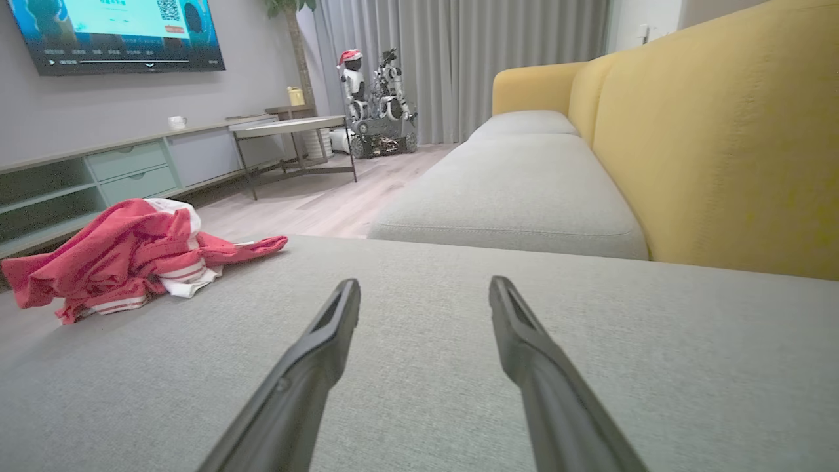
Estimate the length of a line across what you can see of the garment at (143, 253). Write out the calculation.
Real size ~ 13.4 cm
Opposite edges: (131, 199), (153, 294)
Apparent size = sqrt((153 - 131)**2 + (294 - 199)**2) = 98 px
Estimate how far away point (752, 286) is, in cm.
32.7
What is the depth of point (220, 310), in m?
0.370
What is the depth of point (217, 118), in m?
2.661
